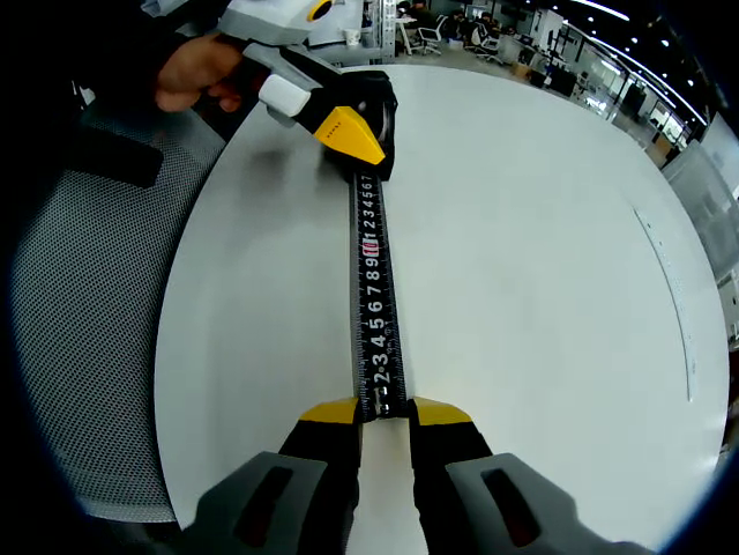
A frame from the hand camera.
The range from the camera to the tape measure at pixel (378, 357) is 123 millimeters.
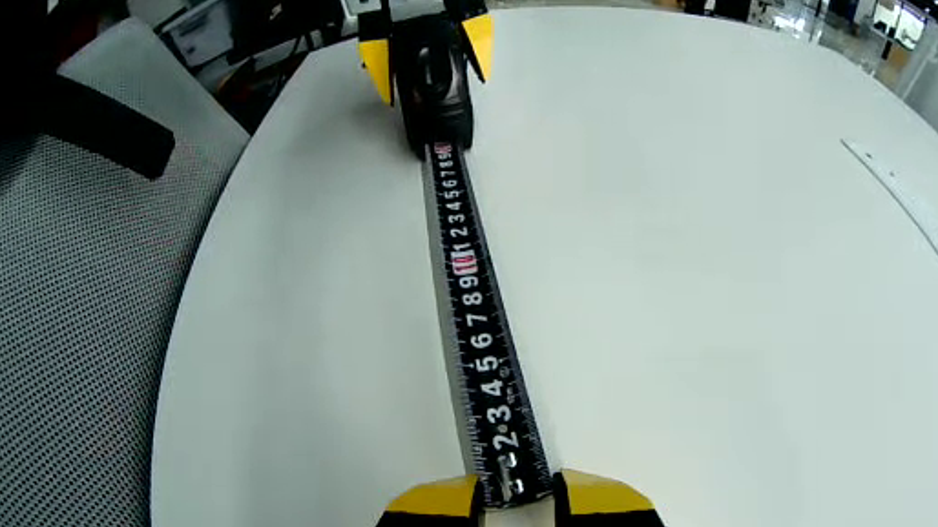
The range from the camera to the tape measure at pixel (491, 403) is 134 millimeters.
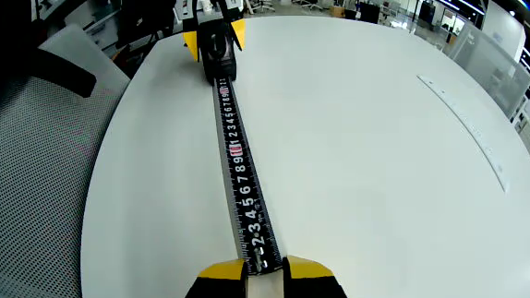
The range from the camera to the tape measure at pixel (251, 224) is 134 millimeters.
